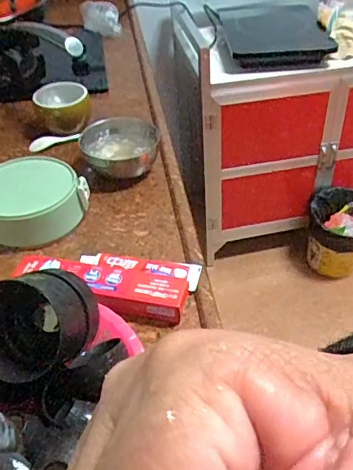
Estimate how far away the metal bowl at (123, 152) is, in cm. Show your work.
Edges: (78, 145), (159, 145)
Actual size ≈ 13.2 cm
Apparent size = 159 - 78 = 81 px
Focal length ≈ 480 px
Distance = focal length × actual size / apparent size = 480 × 13.2 / 81 = 78.2 cm
